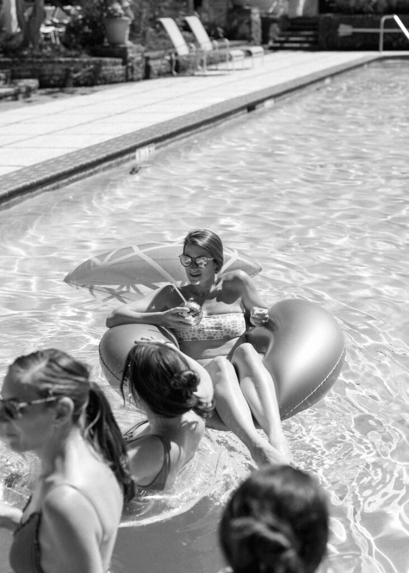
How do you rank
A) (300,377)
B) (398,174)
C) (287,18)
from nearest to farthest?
(300,377), (398,174), (287,18)

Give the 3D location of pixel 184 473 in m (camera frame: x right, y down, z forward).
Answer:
(-0.07, 0.71, 3.11)

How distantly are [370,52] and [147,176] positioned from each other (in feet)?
52.6

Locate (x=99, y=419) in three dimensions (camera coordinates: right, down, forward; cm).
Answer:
(-26, 33, 203)

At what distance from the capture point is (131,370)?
99.7 inches

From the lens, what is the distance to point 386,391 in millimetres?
4086

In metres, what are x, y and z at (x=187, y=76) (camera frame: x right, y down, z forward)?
(-0.35, -4.24, 16.47)

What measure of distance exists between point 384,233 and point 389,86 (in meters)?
10.3

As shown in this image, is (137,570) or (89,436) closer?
(89,436)

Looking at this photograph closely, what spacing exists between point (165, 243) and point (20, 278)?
4.05 feet

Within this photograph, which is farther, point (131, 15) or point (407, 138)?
point (131, 15)

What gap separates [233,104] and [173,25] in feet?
15.9

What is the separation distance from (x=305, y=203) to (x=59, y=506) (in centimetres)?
624

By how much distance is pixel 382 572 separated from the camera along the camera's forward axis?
2.77 metres

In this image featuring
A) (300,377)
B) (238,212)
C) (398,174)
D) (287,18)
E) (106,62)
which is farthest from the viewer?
(287,18)

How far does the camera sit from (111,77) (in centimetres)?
1492

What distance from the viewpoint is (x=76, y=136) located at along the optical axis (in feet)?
31.7

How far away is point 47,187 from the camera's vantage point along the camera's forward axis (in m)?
7.73

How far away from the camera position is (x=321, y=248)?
21.0 feet

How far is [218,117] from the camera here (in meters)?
11.3

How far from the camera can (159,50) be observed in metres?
16.6

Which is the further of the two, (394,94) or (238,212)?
(394,94)

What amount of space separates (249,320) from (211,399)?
96cm
